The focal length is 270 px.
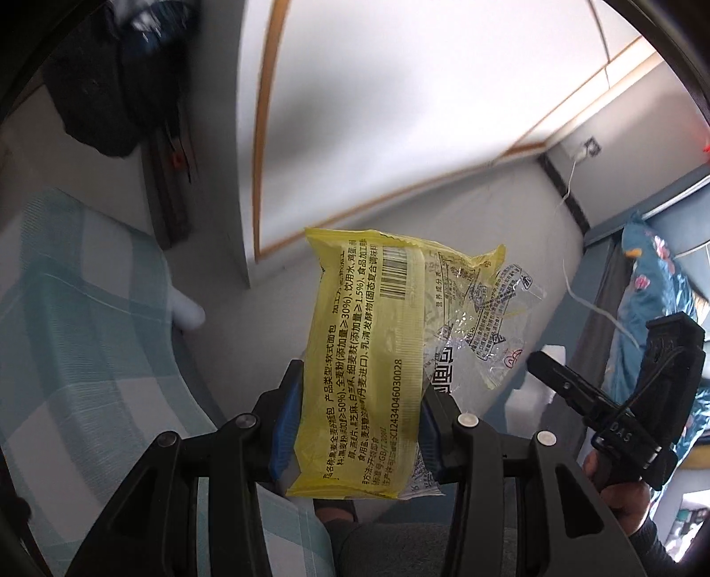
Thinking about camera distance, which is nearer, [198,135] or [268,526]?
[268,526]

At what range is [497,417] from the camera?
0.571 metres

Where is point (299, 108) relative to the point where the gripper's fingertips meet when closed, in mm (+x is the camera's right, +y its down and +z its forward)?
(-45, -198, 54)

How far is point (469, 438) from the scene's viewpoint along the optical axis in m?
0.069

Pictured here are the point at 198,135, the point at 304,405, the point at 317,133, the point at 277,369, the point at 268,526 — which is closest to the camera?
the point at 304,405

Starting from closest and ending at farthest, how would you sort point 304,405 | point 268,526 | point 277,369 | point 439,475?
point 439,475 < point 304,405 < point 268,526 < point 277,369

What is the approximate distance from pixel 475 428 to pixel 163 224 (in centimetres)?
64.3

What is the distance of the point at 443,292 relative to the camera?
0.114m

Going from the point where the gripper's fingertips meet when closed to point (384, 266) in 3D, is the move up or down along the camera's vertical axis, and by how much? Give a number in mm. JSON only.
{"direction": "up", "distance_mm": 49}

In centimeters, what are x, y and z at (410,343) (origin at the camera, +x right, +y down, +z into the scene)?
(2.2, 1.6, 10.3)

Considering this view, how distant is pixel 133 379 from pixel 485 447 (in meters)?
0.207

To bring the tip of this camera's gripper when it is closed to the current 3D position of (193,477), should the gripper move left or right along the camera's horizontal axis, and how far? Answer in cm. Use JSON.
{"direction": "left", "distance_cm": 4.8}

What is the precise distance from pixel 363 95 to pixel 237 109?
126 millimetres

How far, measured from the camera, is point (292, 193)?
0.319 m

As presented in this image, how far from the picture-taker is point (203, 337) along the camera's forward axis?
47.3cm

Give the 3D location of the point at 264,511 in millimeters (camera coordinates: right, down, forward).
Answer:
(-90, 210, 205)

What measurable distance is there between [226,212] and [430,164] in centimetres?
40.1

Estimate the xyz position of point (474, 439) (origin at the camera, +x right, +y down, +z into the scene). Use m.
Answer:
(0.035, 0.040, 0.067)

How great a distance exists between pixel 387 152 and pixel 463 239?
480 mm

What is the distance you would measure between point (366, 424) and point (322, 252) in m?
0.074

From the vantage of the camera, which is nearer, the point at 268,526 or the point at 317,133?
the point at 268,526

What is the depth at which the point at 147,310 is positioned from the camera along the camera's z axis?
21.0 centimetres

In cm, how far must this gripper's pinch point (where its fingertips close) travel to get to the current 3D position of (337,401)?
3.1

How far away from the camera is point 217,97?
0.532 feet

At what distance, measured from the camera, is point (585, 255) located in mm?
969

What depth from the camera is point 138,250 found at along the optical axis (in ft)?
0.687

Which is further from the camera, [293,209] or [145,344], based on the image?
[293,209]
